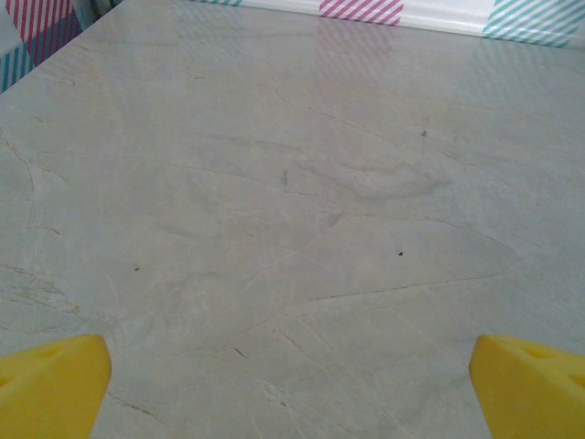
Q1. Identify the one closer to the camera: the surface at (520, 153) or the surface at (362, 385).
A1. The surface at (362, 385) is closer to the camera.

Q2. How far away does the surface at (196, 53) sit from the point where this was shot?
A2. Roughly 12.7 inches from the viewpoint.

Q3. I wonder if the surface at (136, 326) is further away from the camera than the surface at (242, 32). (Y/N)
A3. N

Q4. farther from camera: the surface at (554, 250) or the surface at (480, 115)?
A4. The surface at (480, 115) is the farther one.

